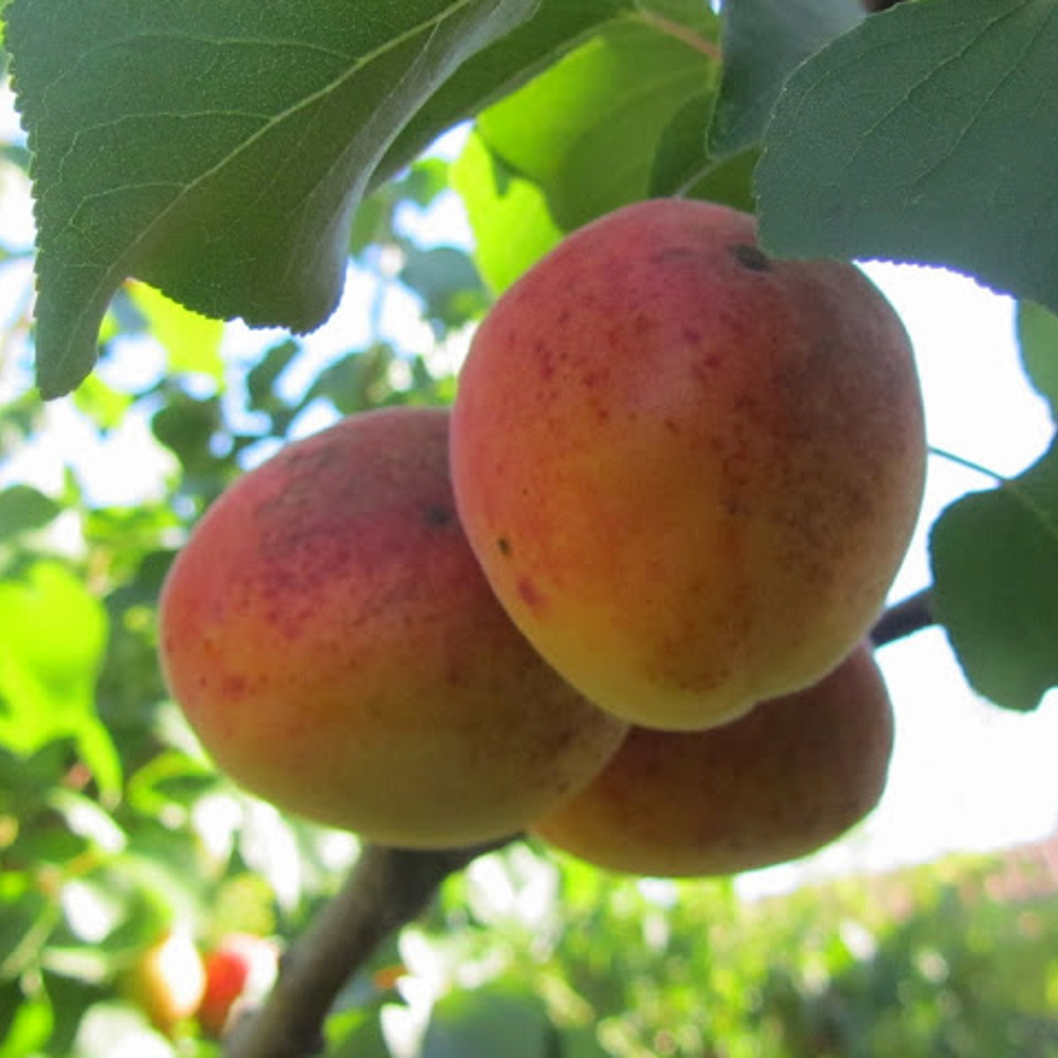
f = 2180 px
Is the yellow-green apricot seen at (739, 785) further away from the camera than the apricot cluster seen at (585, 569)?
Yes.
What is the depth value of the spot at (567, 148)?
About 25.4cm.
What's the distance to the apricot seen at (688, 459) from the camera position?
About 19.4cm.
What's the camera's distance to the spot at (272, 29)?
About 18.8cm.
I'd like the distance from the camera to the spot at (558, 554).
About 19.9cm.
Are the camera and the spot at (360, 490) separated by more than 60cm?
No.
